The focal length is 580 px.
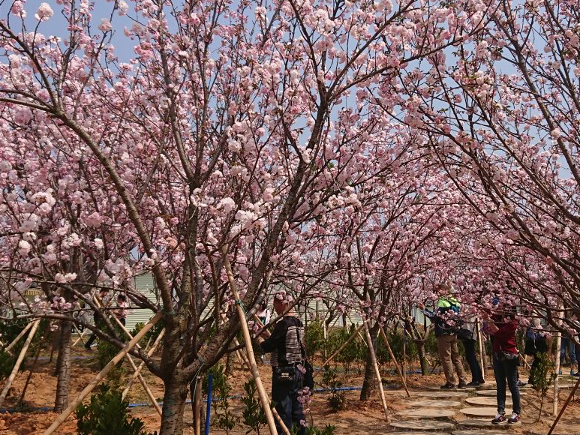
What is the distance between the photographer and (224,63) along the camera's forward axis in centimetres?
668

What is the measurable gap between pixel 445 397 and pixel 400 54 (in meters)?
8.79

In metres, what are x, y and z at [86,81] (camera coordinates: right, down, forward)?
(-2.06, -1.40, 6.09)

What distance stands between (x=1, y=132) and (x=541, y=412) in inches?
388

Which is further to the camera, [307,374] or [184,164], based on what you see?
[307,374]

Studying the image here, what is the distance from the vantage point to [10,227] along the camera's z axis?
853 centimetres

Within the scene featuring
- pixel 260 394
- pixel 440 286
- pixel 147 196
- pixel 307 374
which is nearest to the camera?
pixel 260 394

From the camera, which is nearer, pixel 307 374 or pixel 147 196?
pixel 147 196

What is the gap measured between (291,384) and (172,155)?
126 inches

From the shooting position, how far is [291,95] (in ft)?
18.8

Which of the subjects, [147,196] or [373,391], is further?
[373,391]

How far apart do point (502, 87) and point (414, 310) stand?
637 inches

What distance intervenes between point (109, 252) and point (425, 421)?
228 inches

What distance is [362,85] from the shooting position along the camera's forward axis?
6.33 m

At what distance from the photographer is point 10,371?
32.9 feet

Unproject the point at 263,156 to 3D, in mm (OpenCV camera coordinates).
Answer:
(-323, -786, 7421)

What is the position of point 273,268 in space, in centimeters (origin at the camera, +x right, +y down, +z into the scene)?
(-14, 47, 544)

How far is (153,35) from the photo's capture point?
605 centimetres

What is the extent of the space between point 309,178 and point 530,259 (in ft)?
24.1

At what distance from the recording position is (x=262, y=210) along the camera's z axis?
5.45m

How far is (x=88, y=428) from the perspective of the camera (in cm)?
568

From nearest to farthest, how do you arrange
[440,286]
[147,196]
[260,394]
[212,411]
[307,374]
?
[260,394] → [147,196] → [307,374] → [212,411] → [440,286]

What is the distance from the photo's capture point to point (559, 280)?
250 inches
